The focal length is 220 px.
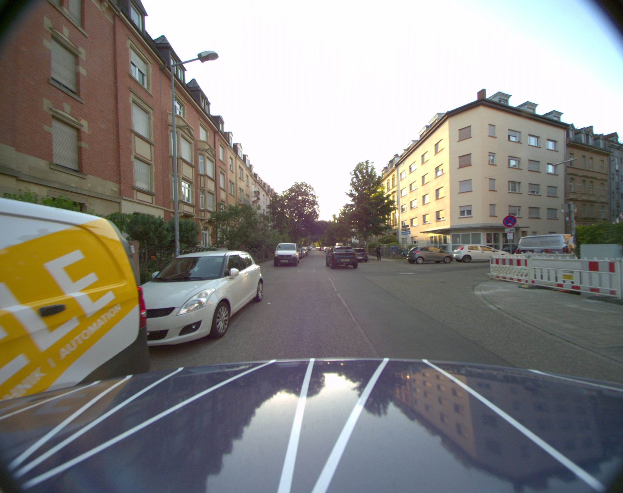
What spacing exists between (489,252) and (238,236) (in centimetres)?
2060

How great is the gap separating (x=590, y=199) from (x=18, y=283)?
50.3m

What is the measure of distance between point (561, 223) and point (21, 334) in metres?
43.2

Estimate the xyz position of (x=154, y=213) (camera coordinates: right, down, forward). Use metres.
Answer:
(-11.11, -2.49, 15.37)

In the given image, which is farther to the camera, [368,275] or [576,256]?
[368,275]

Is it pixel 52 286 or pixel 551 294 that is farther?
pixel 551 294

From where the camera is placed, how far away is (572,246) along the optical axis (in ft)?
23.9

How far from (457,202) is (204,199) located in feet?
89.4

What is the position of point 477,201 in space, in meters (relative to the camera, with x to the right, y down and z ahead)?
(17.53, -5.05, 23.23)

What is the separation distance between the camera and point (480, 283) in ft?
30.7

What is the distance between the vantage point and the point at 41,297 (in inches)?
51.8

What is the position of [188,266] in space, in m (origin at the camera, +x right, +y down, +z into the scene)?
(-2.53, 0.36, 4.45)

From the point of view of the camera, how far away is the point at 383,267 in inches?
662

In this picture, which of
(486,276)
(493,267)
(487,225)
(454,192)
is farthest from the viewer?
(454,192)

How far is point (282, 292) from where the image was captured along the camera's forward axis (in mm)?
7950

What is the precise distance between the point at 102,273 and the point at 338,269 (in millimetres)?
13482

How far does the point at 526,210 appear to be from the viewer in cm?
2549

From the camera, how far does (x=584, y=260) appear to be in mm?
6767

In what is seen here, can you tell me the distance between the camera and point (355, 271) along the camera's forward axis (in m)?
13.7

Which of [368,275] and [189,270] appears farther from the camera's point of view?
[368,275]

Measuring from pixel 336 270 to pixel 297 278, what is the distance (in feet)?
12.0

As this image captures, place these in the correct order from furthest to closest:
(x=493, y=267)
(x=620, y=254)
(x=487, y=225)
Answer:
(x=487, y=225) > (x=493, y=267) > (x=620, y=254)

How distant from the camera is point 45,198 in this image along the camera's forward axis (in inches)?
363
